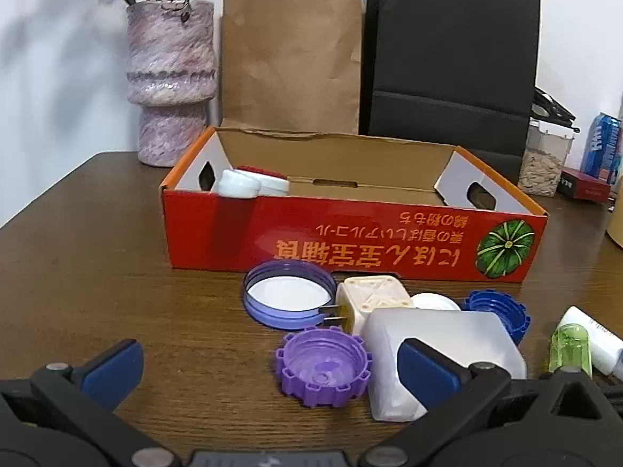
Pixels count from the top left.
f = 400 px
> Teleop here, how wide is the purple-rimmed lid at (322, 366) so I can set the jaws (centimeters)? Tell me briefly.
Width-wise, the purple-rimmed lid at (322, 366) comes in at 5.3 centimeters.
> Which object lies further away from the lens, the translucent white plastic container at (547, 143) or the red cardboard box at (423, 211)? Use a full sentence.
Looking at the translucent white plastic container at (547, 143) and the red cardboard box at (423, 211), the one further back is the translucent white plastic container.
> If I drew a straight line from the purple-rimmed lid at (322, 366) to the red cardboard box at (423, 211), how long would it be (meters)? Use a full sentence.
The segment joining the purple-rimmed lid at (322, 366) and the red cardboard box at (423, 211) has a length of 0.148 meters.
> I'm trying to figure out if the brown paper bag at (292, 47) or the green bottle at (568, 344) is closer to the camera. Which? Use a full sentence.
Between the brown paper bag at (292, 47) and the green bottle at (568, 344), the one closer to the camera is the green bottle.
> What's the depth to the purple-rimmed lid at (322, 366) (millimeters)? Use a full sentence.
From the viewpoint of this photo, the purple-rimmed lid at (322, 366) is 214 millimeters away.
